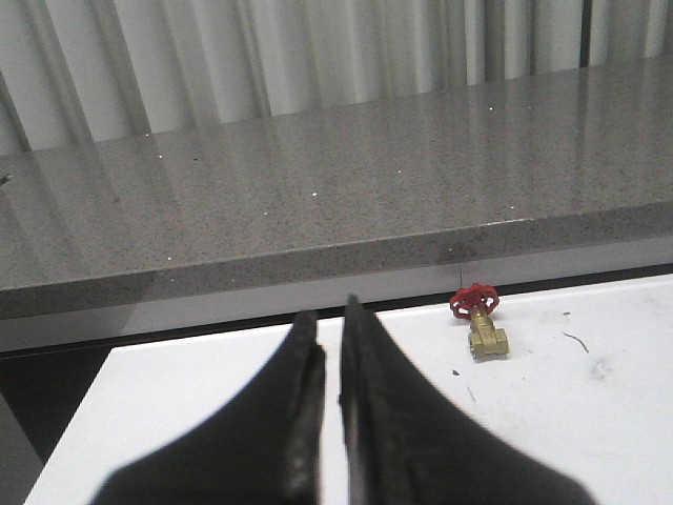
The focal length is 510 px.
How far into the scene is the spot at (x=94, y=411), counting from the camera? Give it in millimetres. 527 mm
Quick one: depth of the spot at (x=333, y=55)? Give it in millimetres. 1095 mm
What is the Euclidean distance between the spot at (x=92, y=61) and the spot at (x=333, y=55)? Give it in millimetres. 507 mm
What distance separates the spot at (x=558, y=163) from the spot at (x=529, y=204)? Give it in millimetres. 126 mm
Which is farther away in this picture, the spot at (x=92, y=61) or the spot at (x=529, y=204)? the spot at (x=92, y=61)
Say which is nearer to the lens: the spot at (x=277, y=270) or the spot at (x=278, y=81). the spot at (x=277, y=270)
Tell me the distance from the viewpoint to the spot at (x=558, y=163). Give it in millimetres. 666 mm
